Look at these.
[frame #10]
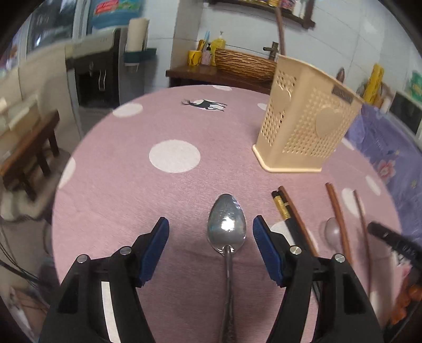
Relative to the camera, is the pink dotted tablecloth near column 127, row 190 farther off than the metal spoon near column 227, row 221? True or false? True
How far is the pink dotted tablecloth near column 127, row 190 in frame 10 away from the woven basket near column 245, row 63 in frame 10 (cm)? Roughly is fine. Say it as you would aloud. Seventy-six centimetres
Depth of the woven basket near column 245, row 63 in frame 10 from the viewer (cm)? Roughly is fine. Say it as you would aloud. Sixty-two centimetres
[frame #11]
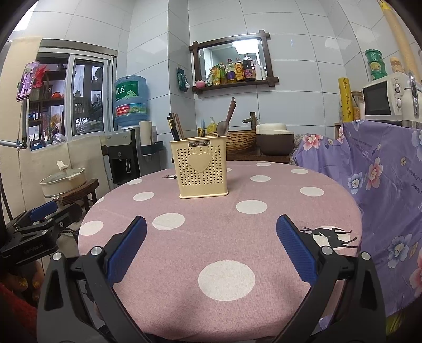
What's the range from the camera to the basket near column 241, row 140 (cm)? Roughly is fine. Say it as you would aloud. One hundred one centimetres
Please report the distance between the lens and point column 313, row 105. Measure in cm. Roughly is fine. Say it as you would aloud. One hundred ten centimetres
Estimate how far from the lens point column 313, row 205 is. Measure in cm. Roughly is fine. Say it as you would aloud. Thirty-one centimetres
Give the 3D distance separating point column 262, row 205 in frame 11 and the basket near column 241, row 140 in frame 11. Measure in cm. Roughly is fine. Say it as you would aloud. Seventy-two centimetres
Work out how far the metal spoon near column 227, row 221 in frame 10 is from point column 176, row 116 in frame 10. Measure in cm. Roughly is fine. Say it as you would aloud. Twenty-four centimetres
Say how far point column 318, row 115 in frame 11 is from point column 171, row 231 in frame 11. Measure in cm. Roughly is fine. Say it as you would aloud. One hundred forty-one centimetres
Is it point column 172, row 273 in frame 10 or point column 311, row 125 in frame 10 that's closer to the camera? Point column 172, row 273 in frame 10
